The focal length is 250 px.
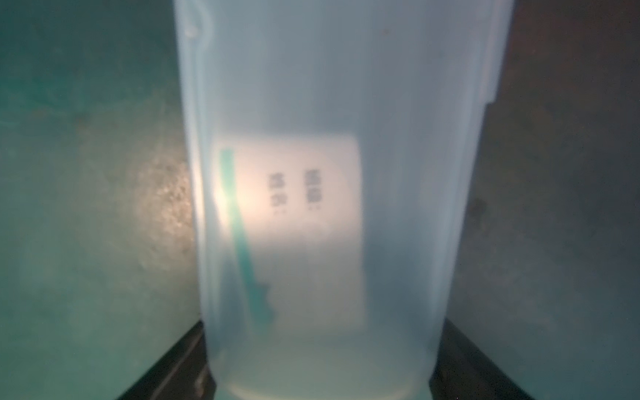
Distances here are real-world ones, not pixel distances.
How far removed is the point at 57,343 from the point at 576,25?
0.209 metres

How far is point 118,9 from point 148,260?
0.074 meters

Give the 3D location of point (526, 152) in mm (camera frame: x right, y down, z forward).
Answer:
(70, -15, 86)

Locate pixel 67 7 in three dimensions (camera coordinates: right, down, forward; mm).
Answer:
(-72, -51, 67)

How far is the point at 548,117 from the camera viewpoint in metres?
0.083

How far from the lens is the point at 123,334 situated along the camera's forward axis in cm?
9.6

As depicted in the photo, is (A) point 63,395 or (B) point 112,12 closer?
(B) point 112,12

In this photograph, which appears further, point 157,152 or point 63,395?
point 63,395

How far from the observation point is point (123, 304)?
9.3 centimetres

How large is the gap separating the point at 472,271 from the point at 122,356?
142mm

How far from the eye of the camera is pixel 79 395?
0.103m

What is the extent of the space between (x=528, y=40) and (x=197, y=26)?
0.325ft

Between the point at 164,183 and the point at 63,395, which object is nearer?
the point at 164,183

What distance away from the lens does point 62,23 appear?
6.8cm

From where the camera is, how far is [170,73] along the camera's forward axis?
73mm

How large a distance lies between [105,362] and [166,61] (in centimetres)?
11.2

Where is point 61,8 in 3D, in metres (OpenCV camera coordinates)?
(-0.074, -0.051, 0.067)

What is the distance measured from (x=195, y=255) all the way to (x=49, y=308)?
0.060 m

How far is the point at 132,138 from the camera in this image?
0.254 feet

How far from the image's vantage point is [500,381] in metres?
0.062

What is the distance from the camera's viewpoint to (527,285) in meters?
0.099
